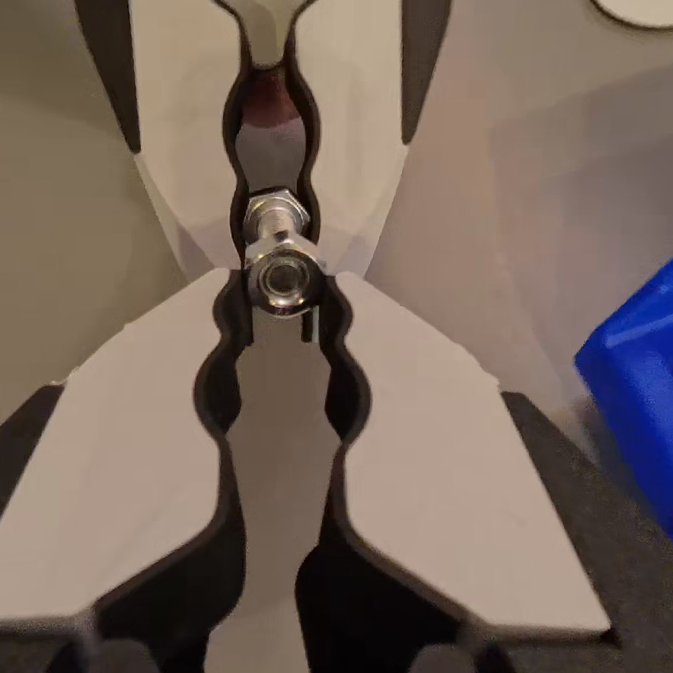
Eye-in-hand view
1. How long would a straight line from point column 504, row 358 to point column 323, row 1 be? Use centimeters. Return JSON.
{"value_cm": 15.3}
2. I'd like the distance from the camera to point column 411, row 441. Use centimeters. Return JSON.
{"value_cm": 8.5}
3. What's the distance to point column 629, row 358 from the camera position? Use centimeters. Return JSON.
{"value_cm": 19.7}
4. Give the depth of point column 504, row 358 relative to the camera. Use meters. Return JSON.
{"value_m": 0.251}
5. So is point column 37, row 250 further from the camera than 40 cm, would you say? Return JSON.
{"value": false}
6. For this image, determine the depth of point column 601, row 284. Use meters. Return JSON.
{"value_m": 0.262}
